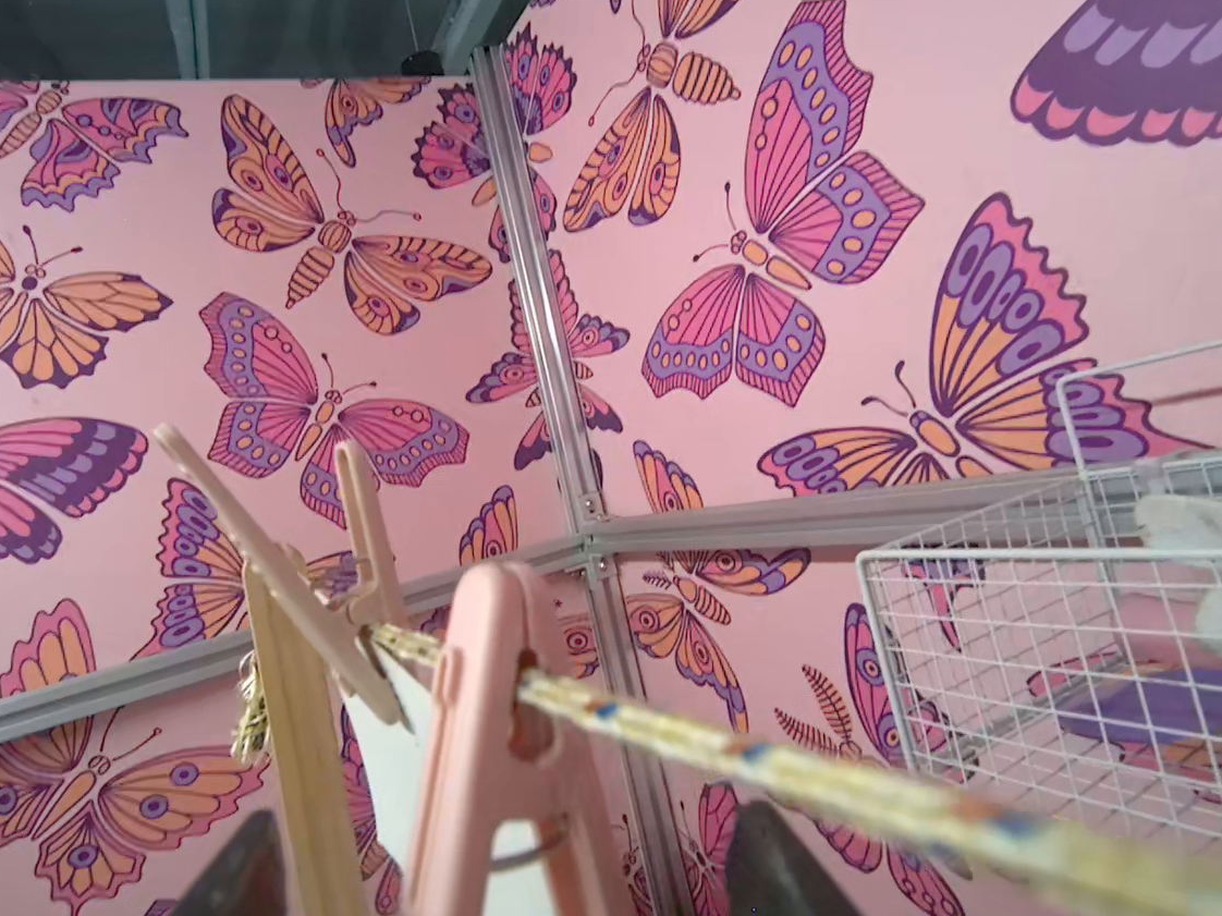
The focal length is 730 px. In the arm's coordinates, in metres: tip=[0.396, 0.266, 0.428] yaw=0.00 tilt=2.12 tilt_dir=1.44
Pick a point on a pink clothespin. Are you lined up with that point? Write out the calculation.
Pink clothespin: at (505, 769)
Spot straight below the gripper: (510, 852)
Error right in the picture ~ 0.002 m
Error up in the picture ~ -0.011 m (as if seen from straight overhead; perspective puts the point's pixel above the landing spot)
Picture right, in the arm's axes = (cos(yaw), sin(yaw)) = (cos(0.00), sin(0.00)) = (1.000, 0.000)
Picture up, in the arm's axes = (-sin(yaw), cos(yaw)) = (0.000, 1.000)
Move = error right * picture right + error up * picture up = 0.002 * (1.000, 0.000) + (-0.011) * (0.000, 1.000) = (0.002, -0.011) m
New position = tip + move = (0.396, 0.266) + (0.002, -0.011) = (0.398, 0.255) m
Length of the move = sqrt(0.002**2 + (-0.011)**2) = 0.011 m
Lined up (within 0.02 m)? 0.011 < 0.02, so yes
